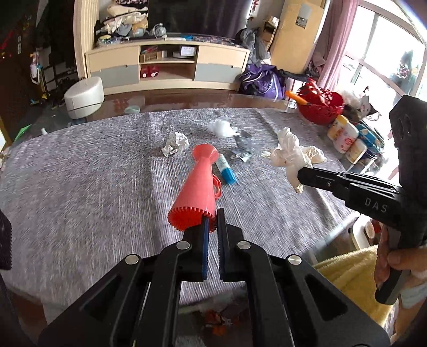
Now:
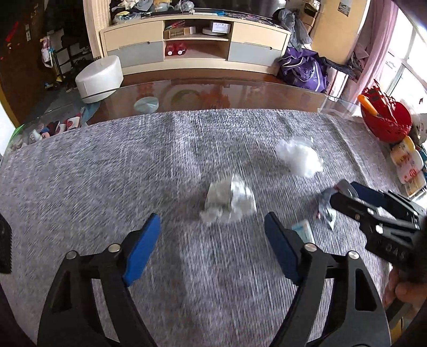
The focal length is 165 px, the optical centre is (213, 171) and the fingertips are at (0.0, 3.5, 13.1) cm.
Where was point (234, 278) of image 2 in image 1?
[180, 182]
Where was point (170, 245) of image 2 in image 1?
[146, 167]
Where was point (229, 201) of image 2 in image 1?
[176, 142]
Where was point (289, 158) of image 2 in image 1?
[214, 129]
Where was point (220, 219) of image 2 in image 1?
[171, 151]
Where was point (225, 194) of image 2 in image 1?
[174, 141]
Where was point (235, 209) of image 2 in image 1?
[179, 146]
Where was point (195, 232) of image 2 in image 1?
[159, 161]
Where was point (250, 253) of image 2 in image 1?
[189, 170]
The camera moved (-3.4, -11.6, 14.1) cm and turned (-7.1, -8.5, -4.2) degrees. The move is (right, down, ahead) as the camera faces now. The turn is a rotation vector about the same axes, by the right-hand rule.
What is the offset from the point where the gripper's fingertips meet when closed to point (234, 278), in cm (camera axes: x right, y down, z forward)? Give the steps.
Match in image 1: (180, 182)
Lens distortion: too large to triangulate
Depth by eye ~ 12.7 cm
Right of the camera ~ 1.8 cm
Down from the camera ~ 9.7 cm
From the fingertips = (right, down, depth) - fingertips = (1.8, 9.7, 12.7) - (0.0, 3.5, 13.1) = (1.8, 6.2, -0.4) cm
If I closed now, would that point be between the fingertips? no
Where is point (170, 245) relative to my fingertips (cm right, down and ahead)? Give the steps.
Match in image 1: (146, 167)
Lens distortion: too large to triangulate
Depth by eye ~ 13.7 cm
Right of the camera ~ -4.0 cm
Down from the camera ~ 6.8 cm
From the fingertips = (right, down, depth) - fingertips = (-4.0, 6.8, 13.7) - (0.0, 3.5, 13.1) = (-4.0, 3.3, 0.6) cm
If I closed now, would that point be between the fingertips? no
